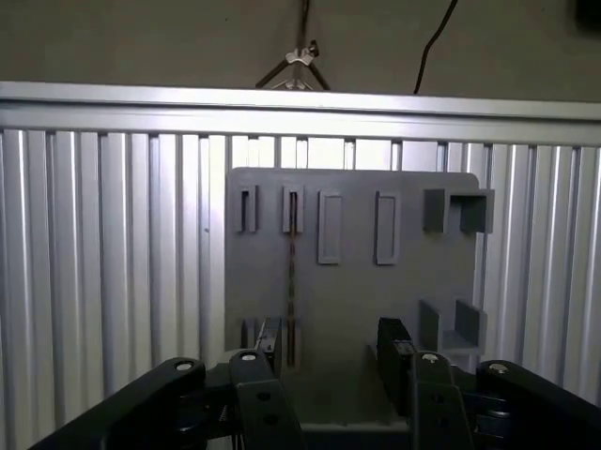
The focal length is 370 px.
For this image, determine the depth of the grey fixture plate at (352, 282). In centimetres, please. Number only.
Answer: 30.5
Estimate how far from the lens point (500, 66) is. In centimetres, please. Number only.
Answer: 108.9
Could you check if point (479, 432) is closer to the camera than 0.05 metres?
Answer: No.
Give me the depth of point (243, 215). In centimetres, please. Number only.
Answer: 28.1
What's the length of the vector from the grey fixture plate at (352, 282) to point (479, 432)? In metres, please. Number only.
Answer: 0.204
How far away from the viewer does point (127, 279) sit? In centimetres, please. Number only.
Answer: 30.4
